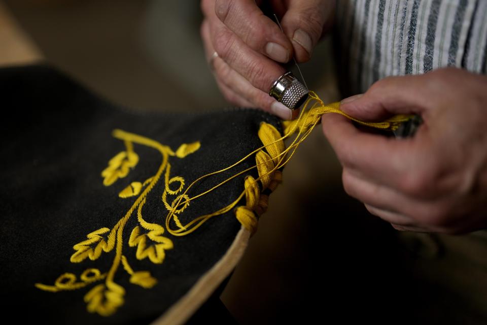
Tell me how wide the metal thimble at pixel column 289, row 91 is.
1.6cm
